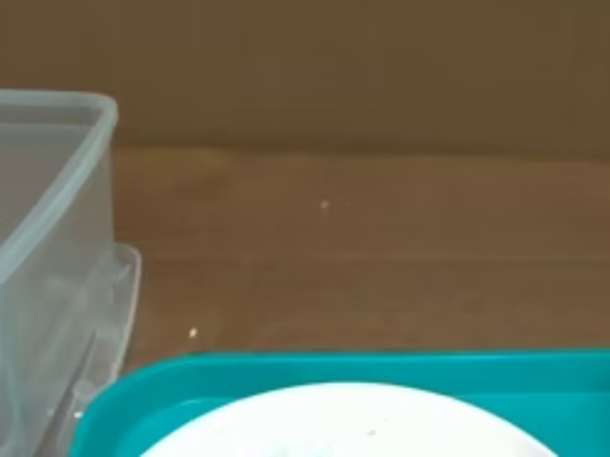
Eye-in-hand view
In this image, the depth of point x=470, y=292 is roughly 443 millimeters.
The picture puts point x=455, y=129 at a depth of 598 millimeters.
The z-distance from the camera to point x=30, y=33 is 576 millimeters.
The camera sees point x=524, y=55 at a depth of 570 millimeters.
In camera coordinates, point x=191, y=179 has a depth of 569 millimeters.
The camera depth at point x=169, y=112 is 600 millimeters.
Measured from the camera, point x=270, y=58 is 578 millimeters away.
